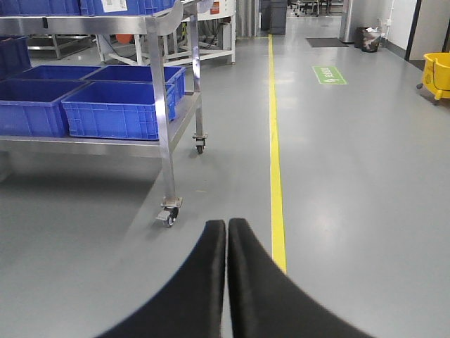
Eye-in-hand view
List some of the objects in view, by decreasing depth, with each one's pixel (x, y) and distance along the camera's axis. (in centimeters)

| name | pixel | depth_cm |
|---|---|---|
| green floor sign | [325, 74] | 384.8 |
| blue plastic bin | [67, 72] | 205.7 |
| blue plastic bin | [15, 58] | 201.2 |
| blue plastic bin | [175, 76] | 184.6 |
| blue plastic bin | [28, 108] | 150.2 |
| blue plastic bin | [112, 110] | 147.8 |
| metal rolling rack | [162, 23] | 122.7 |

